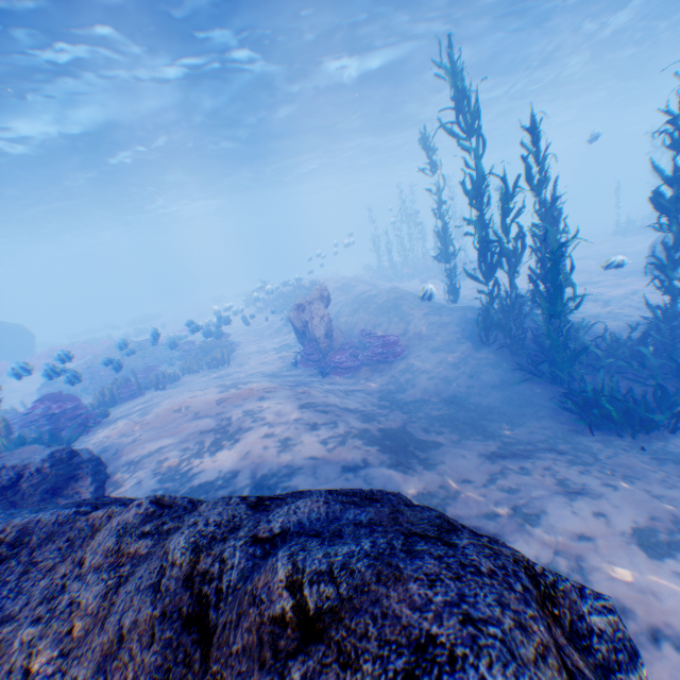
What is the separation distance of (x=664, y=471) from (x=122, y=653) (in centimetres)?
651

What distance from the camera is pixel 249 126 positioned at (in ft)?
73.0

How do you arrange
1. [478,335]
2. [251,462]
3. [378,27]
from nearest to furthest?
[251,462]
[478,335]
[378,27]

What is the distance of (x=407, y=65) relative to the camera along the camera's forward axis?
18594 millimetres

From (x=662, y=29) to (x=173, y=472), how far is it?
116 feet

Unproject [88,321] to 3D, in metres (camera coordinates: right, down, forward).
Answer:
(-48.32, -3.58, 65.38)

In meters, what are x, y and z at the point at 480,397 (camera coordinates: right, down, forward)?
(3.47, 1.43, 8.38)

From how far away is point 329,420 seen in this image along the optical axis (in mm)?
6359

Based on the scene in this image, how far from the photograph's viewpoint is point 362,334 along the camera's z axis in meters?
13.2

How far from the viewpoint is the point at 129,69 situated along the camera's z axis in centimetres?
1369

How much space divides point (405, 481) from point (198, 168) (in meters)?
31.9

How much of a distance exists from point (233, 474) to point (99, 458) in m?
2.76

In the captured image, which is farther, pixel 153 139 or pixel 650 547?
pixel 153 139

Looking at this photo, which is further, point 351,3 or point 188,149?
point 188,149

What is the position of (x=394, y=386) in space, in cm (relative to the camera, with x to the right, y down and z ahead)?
(162, 137, 1005)

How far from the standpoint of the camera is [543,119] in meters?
39.3

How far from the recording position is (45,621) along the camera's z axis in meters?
1.35

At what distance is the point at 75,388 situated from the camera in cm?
1712

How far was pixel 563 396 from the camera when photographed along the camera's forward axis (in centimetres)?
709

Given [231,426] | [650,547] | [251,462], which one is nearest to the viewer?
[650,547]

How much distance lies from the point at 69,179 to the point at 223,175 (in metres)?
12.5

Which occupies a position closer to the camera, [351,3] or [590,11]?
[351,3]

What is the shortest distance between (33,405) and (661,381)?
15.2 meters
